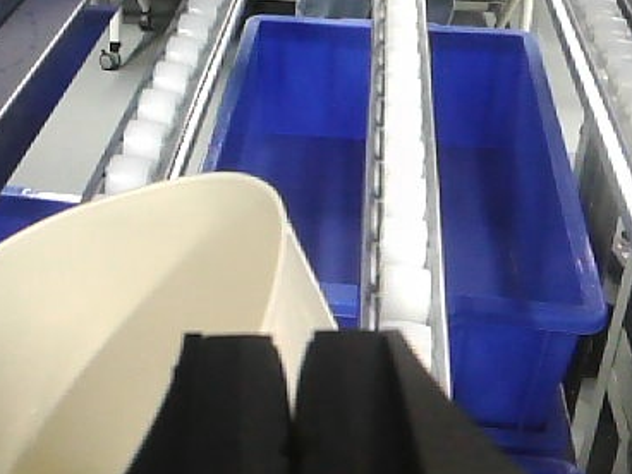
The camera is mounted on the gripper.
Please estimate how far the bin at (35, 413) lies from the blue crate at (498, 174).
79.5 centimetres.
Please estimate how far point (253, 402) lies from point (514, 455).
70.4 centimetres.
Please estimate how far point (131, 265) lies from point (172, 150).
20.4 centimetres.
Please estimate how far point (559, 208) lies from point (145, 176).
45.4 centimetres.
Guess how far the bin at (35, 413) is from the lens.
29.1 centimetres.
